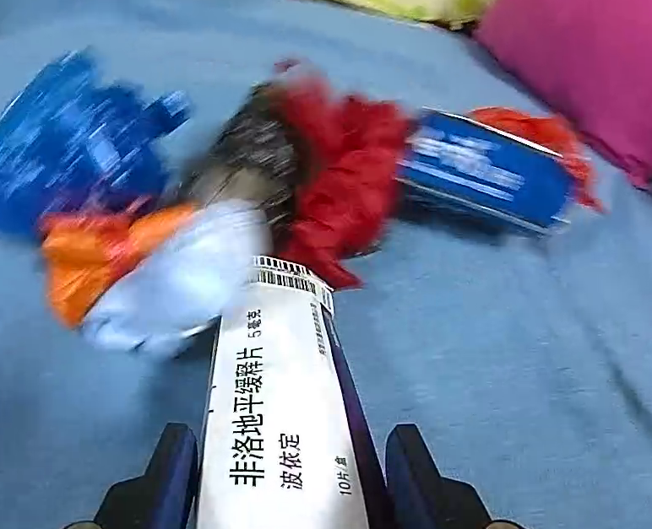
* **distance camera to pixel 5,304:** 18.6 cm
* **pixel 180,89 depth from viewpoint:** 34.9 cm
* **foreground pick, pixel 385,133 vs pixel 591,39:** pixel 385,133
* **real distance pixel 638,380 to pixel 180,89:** 35.3 cm
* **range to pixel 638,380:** 25.1 cm
